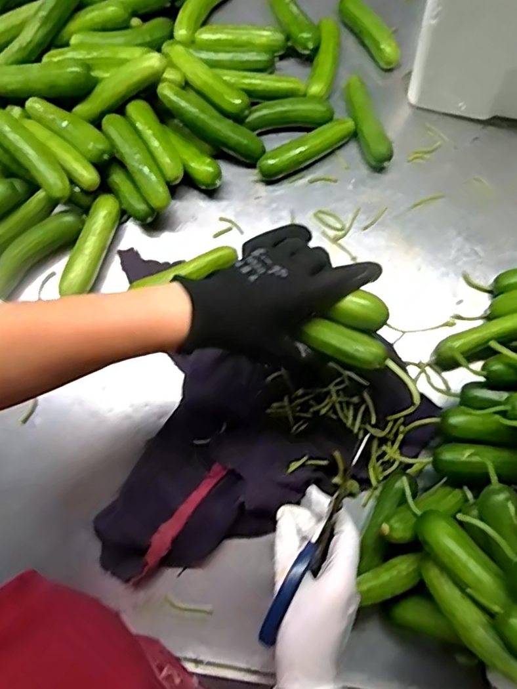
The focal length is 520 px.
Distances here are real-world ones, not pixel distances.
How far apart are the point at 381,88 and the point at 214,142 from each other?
0.787ft

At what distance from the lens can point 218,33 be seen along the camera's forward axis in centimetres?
63.5

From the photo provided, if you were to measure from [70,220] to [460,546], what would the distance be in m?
0.502

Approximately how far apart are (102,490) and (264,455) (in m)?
0.173

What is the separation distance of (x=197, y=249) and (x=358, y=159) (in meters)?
0.224

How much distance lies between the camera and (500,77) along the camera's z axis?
55.2cm

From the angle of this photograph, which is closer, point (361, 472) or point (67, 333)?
point (67, 333)

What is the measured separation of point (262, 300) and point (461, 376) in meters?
0.273

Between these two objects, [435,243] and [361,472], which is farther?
[435,243]

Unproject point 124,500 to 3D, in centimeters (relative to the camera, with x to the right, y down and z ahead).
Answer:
(-13.1, 15.2, 50.2)

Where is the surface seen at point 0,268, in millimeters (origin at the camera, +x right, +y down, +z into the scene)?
(-284, -83, 567)

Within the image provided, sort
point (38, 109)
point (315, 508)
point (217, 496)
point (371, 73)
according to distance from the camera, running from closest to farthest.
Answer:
point (315, 508) < point (217, 496) < point (38, 109) < point (371, 73)

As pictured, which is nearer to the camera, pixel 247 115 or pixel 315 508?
pixel 315 508

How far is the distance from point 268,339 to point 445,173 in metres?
0.359

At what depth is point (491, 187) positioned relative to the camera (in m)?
0.603

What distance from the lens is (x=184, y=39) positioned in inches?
25.24

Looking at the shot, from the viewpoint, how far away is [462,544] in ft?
1.331

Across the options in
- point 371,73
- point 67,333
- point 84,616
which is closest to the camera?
point 84,616

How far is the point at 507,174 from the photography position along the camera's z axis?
2.001ft

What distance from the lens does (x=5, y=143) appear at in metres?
0.553

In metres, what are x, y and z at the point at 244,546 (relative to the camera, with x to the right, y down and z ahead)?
(-0.014, 0.200, 0.511)

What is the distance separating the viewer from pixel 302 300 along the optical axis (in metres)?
0.391

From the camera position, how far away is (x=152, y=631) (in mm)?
480
